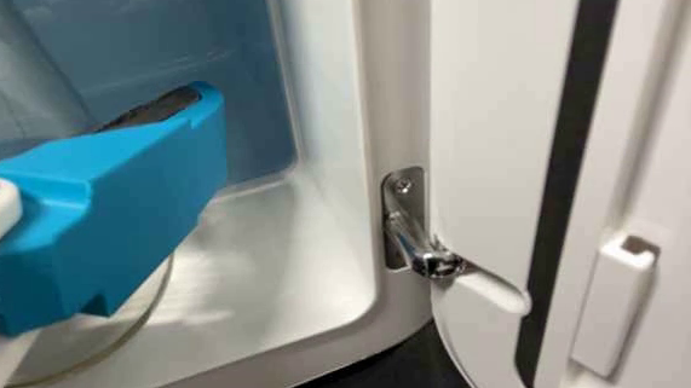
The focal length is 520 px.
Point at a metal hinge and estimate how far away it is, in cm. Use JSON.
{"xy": [418, 250], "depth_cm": 13.7}
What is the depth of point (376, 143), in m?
0.132
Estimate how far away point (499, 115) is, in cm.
10.4
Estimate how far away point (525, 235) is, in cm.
11.2
